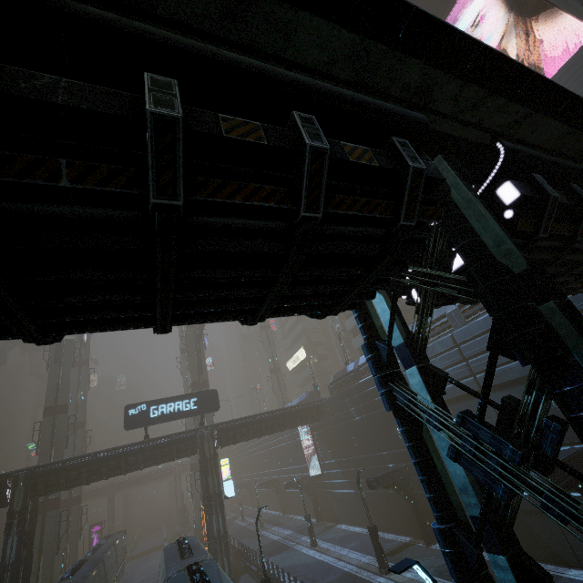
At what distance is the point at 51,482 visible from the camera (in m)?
22.2

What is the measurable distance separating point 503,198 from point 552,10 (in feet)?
178

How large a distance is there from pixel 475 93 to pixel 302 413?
32510 mm

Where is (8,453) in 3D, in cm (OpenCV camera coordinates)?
(-6786, 3879, 6994)

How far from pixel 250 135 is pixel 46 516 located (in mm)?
41614

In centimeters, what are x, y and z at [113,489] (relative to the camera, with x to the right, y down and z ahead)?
(-3937, 4380, 6444)

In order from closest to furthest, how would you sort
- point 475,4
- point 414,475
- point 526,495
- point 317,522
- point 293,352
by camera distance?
point 526,495 → point 414,475 → point 317,522 → point 475,4 → point 293,352

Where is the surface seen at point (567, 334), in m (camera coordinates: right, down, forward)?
(3.46, 0.54, 3.66)

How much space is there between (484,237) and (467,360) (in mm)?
17126

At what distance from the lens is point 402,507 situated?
2336 centimetres

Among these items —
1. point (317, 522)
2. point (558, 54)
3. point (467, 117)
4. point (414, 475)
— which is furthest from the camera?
point (558, 54)

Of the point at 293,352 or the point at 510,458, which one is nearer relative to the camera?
the point at 510,458

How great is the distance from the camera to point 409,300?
729 centimetres

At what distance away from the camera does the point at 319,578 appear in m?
20.4

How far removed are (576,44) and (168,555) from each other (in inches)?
2581

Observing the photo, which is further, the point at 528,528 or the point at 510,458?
the point at 528,528

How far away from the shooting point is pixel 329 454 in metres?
32.8

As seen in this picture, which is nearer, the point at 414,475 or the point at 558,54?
the point at 414,475

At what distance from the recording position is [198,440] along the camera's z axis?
97.6 ft

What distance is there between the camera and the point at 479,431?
3.90 meters

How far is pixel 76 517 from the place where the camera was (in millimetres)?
36000

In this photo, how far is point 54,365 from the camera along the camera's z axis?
3462 centimetres

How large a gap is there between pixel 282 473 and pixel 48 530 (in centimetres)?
2801
